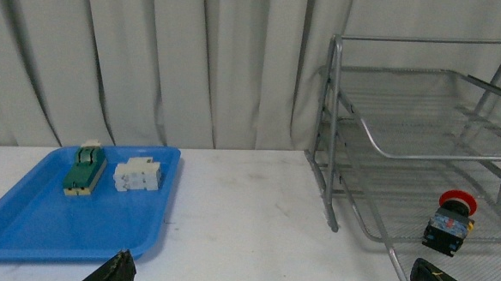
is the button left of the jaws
no
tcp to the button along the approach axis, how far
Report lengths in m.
0.208 metres
